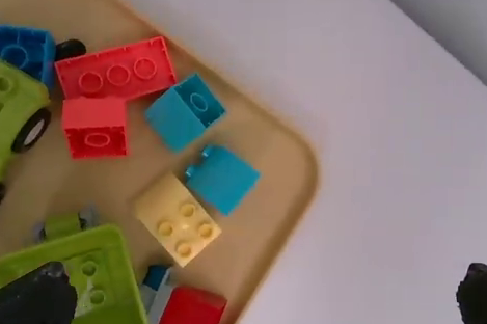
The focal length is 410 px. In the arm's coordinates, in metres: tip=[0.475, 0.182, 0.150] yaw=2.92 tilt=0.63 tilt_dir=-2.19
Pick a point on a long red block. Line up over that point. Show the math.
Long red block: pixel (117, 72)
Going straight down, the gripper lands at: (195, 227)
Gap right in the picture: about -0.046 m
Gap up in the picture: about 0.092 m
Picture right, in the arm's axes = (cos(yaw), sin(yaw)) = (cos(2.92), sin(2.92)) = (-0.976, 0.220)
Picture up, in the arm's axes = (-sin(yaw), cos(yaw)) = (-0.220, -0.976)
Move = gap right * picture right + gap up * picture up = -0.046 * (-0.976, 0.220) + 0.092 * (-0.220, -0.976) = (0.025, -0.100) m
New position = tip + move = (0.475, 0.182) + (0.025, -0.100) = (0.500, 0.082) m
Distance to move = sqrt(0.025^2 + (-0.100)^2) = 0.103 m
Lined up before the move (within 0.02 m)? 0.103 >= 0.02, so no
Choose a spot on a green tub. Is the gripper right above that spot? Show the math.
Green tub: pixel (113, 312)
Going straight down, the gripper lands at: (195, 227)
Gap right in the picture: about -0.044 m
Gap up in the picture: about -0.042 m
Picture right, in the arm's axes = (cos(yaw), sin(yaw)) = (cos(2.92), sin(2.92)) = (-0.976, 0.220)
Picture up, in the arm's axes = (-sin(yaw), cos(yaw)) = (-0.220, -0.976)
Move = gap right * picture right + gap up * picture up = -0.044 * (-0.976, 0.220) + (-0.042) * (-0.220, -0.976) = (0.052, 0.031) m
New position = tip + move = (0.475, 0.182) + (0.052, 0.031) = (0.527, 0.213) m
Distance to move = sqrt(0.052^2 + 0.031^2) = 0.061 m
Lined up (within 0.02 m)? 0.061 >= 0.02, so no
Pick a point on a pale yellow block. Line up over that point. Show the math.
Pale yellow block: pixel (179, 218)
Going straight down, the gripper lands at: (195, 227)
Gap right in the picture: about -0.010 m
Gap up in the picture: about 0.006 m
Picture right, in the arm's axes = (cos(yaw), sin(yaw)) = (cos(2.92), sin(2.92)) = (-0.976, 0.220)
Picture up, in the arm's axes = (-sin(yaw), cos(yaw)) = (-0.220, -0.976)
Move = gap right * picture right + gap up * picture up = -0.010 * (-0.976, 0.220) + 0.006 * (-0.220, -0.976) = (0.008, -0.008) m
New position = tip + move = (0.475, 0.182) + (0.008, -0.008) = (0.483, 0.174) m
Distance to move = sqrt(0.008^2 + (-0.008)^2) = 0.011 m
Lined up before the move (within 0.02 m)? 0.011 < 0.02, so yes
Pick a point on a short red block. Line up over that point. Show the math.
Short red block: pixel (93, 125)
Going straight down, the gripper lands at: (195, 227)
Gap right in the picture: about -0.056 m
Gap up in the picture: about 0.057 m
Picture right, in the arm's axes = (cos(yaw), sin(yaw)) = (cos(2.92), sin(2.92)) = (-0.976, 0.220)
Picture up, in the arm's axes = (-sin(yaw), cos(yaw)) = (-0.220, -0.976)
Move = gap right * picture right + gap up * picture up = -0.056 * (-0.976, 0.220) + 0.057 * (-0.220, -0.976) = (0.042, -0.068) m
New position = tip + move = (0.475, 0.182) + (0.042, -0.068) = (0.517, 0.114) m
Distance to move = sqrt(0.042^2 + (-0.068)^2) = 0.080 m
Lined up before the move (within 0.02 m)? 0.080 >= 0.02, so no
